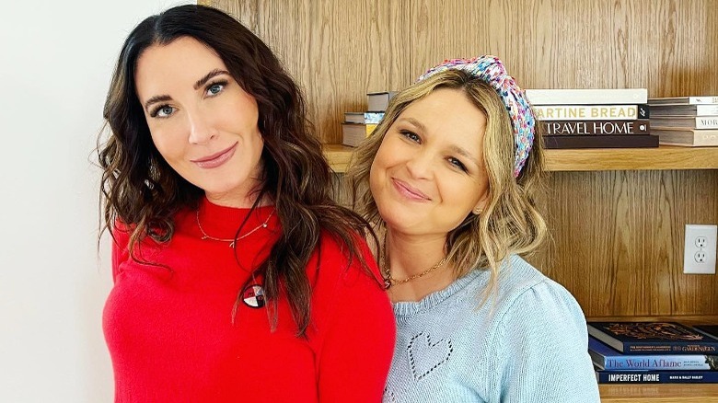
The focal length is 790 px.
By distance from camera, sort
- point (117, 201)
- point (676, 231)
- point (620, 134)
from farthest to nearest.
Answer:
point (676, 231) → point (620, 134) → point (117, 201)

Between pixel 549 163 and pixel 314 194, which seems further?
pixel 549 163

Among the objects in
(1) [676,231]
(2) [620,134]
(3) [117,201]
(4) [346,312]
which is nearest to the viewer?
(4) [346,312]

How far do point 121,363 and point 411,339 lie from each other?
0.50 m

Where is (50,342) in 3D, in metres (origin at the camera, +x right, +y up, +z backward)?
(-0.65, -0.30, -1.66)

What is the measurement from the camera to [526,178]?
1.48 meters

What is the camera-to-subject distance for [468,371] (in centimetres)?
131

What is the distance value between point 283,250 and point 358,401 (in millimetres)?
261

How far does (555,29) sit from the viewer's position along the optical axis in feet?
6.47

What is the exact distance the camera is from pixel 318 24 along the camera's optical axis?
193cm

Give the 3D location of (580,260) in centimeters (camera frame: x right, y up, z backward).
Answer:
(58, -15, -205)

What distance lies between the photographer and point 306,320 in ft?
3.87

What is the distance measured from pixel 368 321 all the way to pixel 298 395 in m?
0.15

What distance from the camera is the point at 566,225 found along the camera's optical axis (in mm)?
2039

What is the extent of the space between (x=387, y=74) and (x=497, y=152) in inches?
26.2

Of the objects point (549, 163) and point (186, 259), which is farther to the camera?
point (549, 163)

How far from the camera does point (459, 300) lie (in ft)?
4.57

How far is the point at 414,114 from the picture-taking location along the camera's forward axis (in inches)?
55.3

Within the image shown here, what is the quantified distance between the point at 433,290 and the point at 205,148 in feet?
1.68

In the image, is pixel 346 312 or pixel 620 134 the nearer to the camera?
pixel 346 312

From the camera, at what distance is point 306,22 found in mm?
1929

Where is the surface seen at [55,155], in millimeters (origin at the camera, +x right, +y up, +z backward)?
(-631, 95, -1634)

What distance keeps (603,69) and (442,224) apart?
84 centimetres
